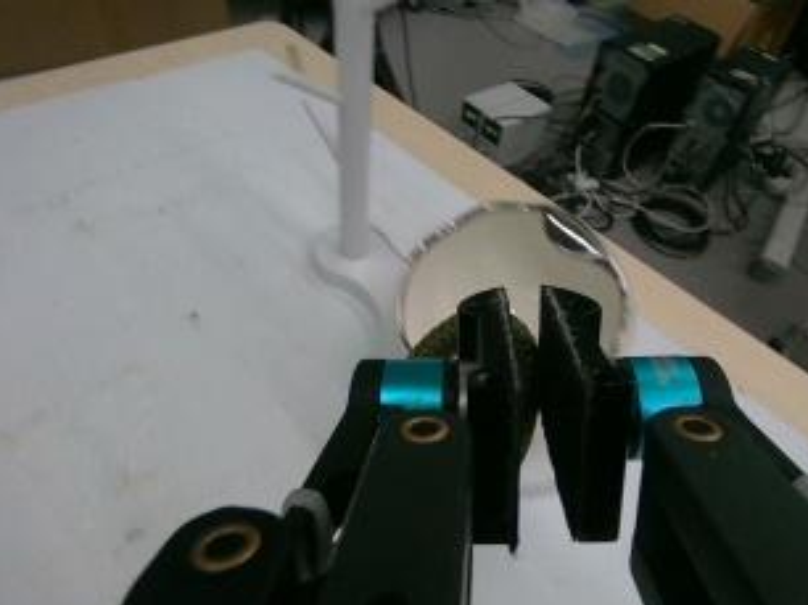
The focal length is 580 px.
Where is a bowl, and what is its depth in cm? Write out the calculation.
Position in the image: (487, 231)
Endpoints: (404, 272), (625, 280)
Span in pixels = √((625 − 404)² + (280 − 272)²) = 221 px
Physical span ≈ 11.9 cm
Depth = focal length × physical span / span in pixels = 580 × 11.9 / 221 = 31.2 cm
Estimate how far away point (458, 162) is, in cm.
54.9
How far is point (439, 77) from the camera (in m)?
1.98
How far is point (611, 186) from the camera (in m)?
1.66
